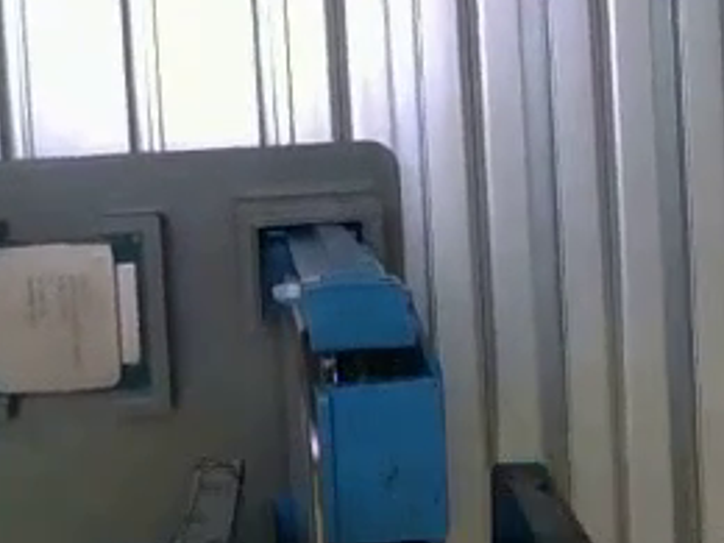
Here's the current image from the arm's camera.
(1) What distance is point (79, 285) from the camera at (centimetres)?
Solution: 30.5 centimetres.
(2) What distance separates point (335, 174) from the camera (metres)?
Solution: 0.322 metres.
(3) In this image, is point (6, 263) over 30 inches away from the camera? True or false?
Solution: False.
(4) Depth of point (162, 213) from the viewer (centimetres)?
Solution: 31.9 centimetres.
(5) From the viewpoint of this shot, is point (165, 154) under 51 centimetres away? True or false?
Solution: True.
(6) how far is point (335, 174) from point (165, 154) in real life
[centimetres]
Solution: 5.0 centimetres.
